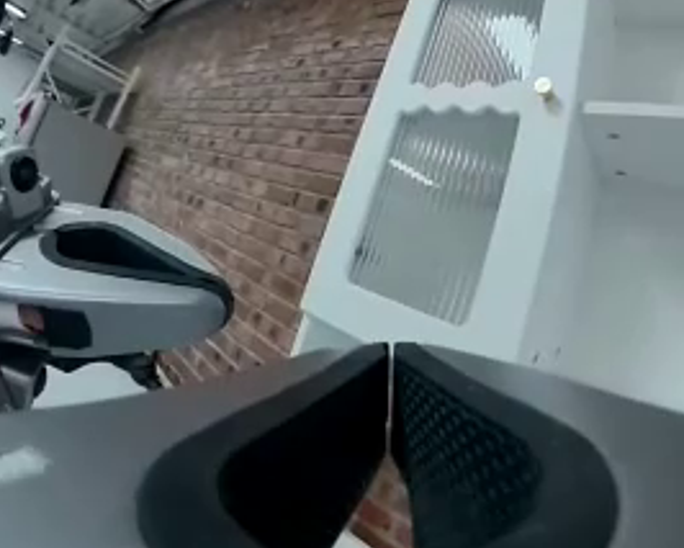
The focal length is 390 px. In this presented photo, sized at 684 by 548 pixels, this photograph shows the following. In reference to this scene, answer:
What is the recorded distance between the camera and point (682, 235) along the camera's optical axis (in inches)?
17.47

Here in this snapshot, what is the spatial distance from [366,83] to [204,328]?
3.348 ft

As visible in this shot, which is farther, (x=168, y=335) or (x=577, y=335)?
(x=577, y=335)

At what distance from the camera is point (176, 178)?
5.530 feet

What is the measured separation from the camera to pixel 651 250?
0.474 metres

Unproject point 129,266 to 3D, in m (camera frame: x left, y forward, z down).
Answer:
(0.113, 0.203, 0.000)

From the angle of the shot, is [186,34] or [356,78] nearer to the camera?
[356,78]

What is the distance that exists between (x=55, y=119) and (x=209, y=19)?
1.072 meters

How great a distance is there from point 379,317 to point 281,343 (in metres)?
0.630

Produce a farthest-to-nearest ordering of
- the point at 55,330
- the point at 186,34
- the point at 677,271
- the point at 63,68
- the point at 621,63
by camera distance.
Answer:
the point at 63,68 → the point at 186,34 → the point at 621,63 → the point at 677,271 → the point at 55,330

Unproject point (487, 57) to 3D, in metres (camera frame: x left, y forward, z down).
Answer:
(-0.190, 0.431, -0.277)

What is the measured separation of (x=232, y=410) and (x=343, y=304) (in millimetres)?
450

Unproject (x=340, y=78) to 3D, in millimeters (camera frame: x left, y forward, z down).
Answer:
(16, 1099, -596)

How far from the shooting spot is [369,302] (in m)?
0.497

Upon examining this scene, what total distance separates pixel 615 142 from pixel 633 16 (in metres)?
0.343

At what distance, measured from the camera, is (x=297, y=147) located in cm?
117.0

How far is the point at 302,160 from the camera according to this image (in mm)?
1139

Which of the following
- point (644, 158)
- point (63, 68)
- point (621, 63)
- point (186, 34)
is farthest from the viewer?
point (63, 68)

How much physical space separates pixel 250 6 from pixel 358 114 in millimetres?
1236

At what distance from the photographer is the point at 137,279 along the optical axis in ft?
0.550

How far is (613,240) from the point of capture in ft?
1.681

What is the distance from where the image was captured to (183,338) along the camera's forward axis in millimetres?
174

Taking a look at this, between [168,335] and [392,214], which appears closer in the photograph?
[168,335]
